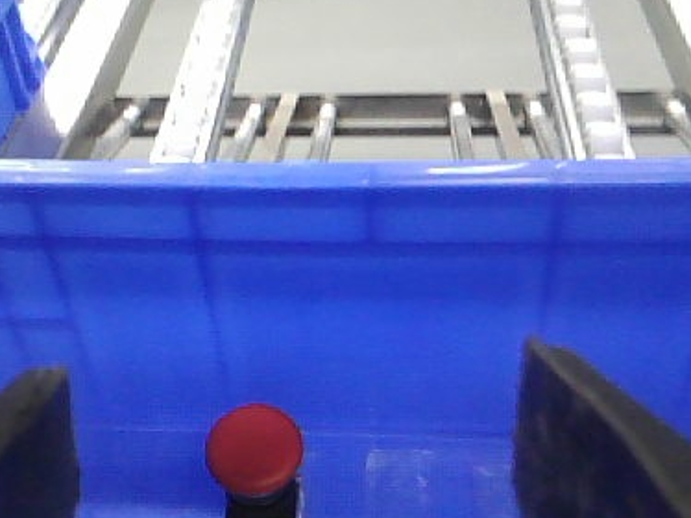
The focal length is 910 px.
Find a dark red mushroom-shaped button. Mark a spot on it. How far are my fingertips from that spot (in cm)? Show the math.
Where the fingertips would meet: at (298, 425), depth ~ 11.7 cm
Dark red mushroom-shaped button: at (254, 444), depth ~ 35.7 cm
Ahead = object depth - fingertip depth = 35.7 - 11.7 = 24.0 cm
Right of the fingertips ~ -1.1 cm
Down from the fingertips ~ 7.4 cm
Distance = sqrt(ahead**2 + right**2 + down**2) = sqrt(24.0**2 + (-1.1)**2 + 7.4**2) = 25.1 cm
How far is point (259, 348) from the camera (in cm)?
40.7
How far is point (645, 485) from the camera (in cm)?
8.1
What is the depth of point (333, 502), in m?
0.416
